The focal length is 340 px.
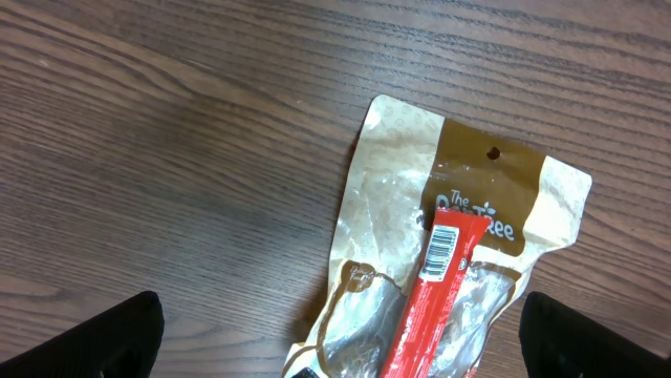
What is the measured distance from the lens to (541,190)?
0.204 m

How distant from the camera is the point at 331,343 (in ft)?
0.736

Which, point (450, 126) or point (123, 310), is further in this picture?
point (450, 126)

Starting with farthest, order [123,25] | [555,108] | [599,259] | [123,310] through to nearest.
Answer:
[599,259] → [555,108] → [123,25] → [123,310]

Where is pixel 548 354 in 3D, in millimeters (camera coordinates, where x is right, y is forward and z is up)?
(47, 75, -36)

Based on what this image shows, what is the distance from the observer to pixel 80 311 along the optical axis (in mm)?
227

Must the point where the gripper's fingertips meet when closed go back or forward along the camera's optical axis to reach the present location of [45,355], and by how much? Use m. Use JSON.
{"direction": "back", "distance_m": 0.034}

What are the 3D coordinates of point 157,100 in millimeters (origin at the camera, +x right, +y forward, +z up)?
(-99, 187, 49)

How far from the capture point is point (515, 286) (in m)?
0.216

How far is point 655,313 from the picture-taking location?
25.8 cm

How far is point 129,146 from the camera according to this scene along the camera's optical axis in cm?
19.4

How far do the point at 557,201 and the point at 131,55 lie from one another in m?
0.258

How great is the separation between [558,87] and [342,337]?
0.666ft

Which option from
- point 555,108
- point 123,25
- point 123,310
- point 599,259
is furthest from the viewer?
point 599,259

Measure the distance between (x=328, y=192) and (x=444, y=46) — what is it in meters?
0.105

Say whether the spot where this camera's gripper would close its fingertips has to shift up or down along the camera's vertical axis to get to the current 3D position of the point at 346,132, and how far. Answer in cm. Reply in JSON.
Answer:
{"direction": "up", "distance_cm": 6.7}

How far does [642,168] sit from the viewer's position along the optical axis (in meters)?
0.218

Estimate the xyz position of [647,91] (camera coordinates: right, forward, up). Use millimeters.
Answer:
(186, 202, 59)

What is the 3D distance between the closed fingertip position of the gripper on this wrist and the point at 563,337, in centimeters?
5.4

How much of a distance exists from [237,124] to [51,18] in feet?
0.339

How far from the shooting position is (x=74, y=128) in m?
0.189

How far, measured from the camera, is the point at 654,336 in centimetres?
26.5

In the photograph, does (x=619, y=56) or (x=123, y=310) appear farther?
(x=619, y=56)

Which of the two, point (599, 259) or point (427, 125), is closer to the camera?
point (427, 125)

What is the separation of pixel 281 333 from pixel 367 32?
0.669 feet

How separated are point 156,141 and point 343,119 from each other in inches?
4.24

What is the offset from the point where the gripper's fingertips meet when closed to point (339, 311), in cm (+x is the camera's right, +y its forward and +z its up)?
(0.2, 12.3, -4.4)
